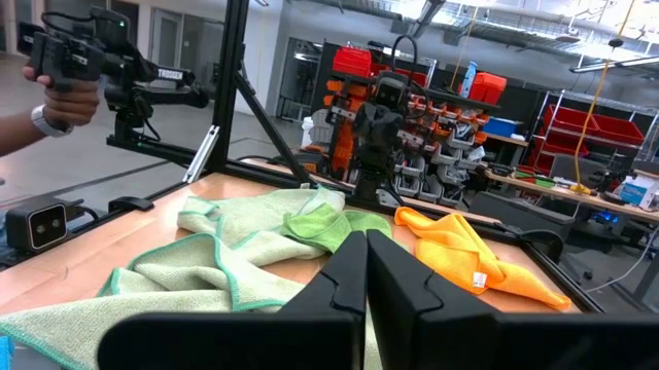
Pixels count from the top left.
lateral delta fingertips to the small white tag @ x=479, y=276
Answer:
Right: 8.1 in
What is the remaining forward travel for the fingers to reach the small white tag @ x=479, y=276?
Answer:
12.3 in
